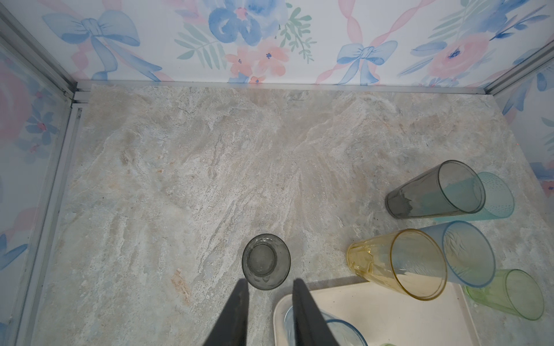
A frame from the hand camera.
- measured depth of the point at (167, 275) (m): 0.330
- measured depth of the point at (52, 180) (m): 0.375
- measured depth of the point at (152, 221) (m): 0.354
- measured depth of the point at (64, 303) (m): 0.300
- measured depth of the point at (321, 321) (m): 0.066
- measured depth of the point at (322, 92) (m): 0.511
